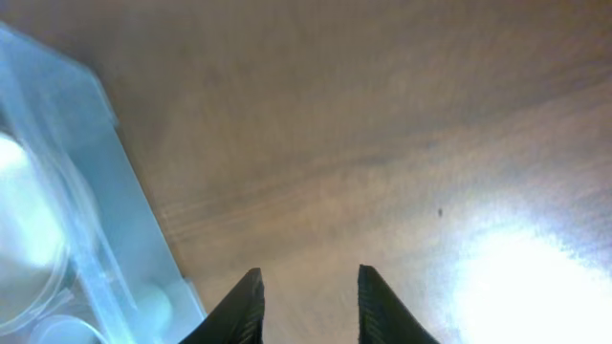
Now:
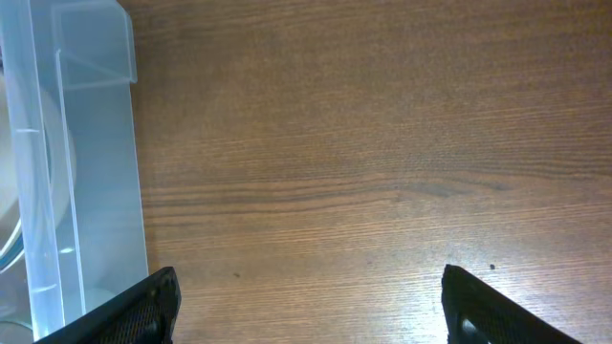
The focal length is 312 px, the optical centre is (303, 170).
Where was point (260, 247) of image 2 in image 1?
[245, 240]
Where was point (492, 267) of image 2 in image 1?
[440, 212]
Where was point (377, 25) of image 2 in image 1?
[292, 38]
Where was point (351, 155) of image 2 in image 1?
[298, 148]
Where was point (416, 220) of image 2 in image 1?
[364, 188]
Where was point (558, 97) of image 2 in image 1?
[459, 55]
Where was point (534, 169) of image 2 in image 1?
[454, 121]
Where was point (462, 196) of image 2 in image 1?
[398, 159]
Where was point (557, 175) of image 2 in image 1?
[475, 121]
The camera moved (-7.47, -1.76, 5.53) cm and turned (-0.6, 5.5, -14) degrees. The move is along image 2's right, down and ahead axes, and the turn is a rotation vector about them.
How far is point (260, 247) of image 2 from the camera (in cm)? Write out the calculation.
Match in image 1: (245, 240)
Lens distortion: small
Without the rotation = (245, 240) rotated by (0.6, -5.5, 14) degrees = (198, 218)
Disparity in x = 198 - 260 = -62 px
Pixels from centre = 198 - 303 = -105 px
Depth = (focal length * move right - pixels from centre * move ahead) / disparity = (312 * (-7.47) - (-105) * 5.53) / (-62) = (-2330.64 - (-580.65)) / (-62) = -1749.99 / (-62) = 28.2 cm
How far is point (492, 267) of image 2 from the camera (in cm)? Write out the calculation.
Match in image 1: (440, 212)
Lens distortion: small
Without the rotation = (440, 212) rotated by (0.6, -5.5, 14) degrees = (393, 234)
Disparity in x = 393 - 492 = -99 px
Pixels from centre = 393 - 303 = 90 px
Depth = (focal length * move right - pixels from centre * move ahead) / disparity = (312 * (-7.47) - 90 * 5.53) / (-99) = (-2330.64 - 497.7) / (-99) = -2828.34 / (-99) = 28.6 cm
